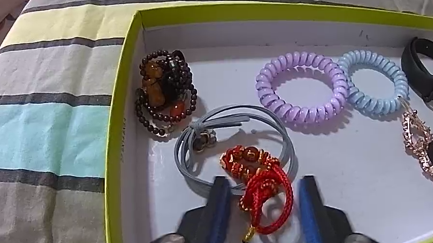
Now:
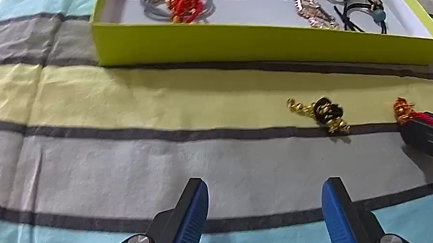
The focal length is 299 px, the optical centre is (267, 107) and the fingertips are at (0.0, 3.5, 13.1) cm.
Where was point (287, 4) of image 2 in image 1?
[391, 132]
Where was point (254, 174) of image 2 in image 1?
out of view
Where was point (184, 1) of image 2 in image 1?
[261, 178]
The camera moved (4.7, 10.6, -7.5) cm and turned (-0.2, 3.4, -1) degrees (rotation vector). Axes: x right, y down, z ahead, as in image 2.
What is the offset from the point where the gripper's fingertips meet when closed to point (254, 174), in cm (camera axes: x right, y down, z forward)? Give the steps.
Same point in image 1: out of view, so can't triangulate
Depth ≈ 15.5 cm
Right of the camera = (x - centre x) × depth / focal length = (254 - 267) × 15.5 / 299 = -0.7 cm
Down from the camera = (y - centre y) × depth / focal length = (174 - 107) × 15.5 / 299 = 3.5 cm
Offset = (right, down, depth) - fingertips = (-0.7, 3.5, 15.5) - (0.0, 3.5, 13.1) = (-0.7, 0.0, 2.4) cm
Would closing now pinch that exact spot? no
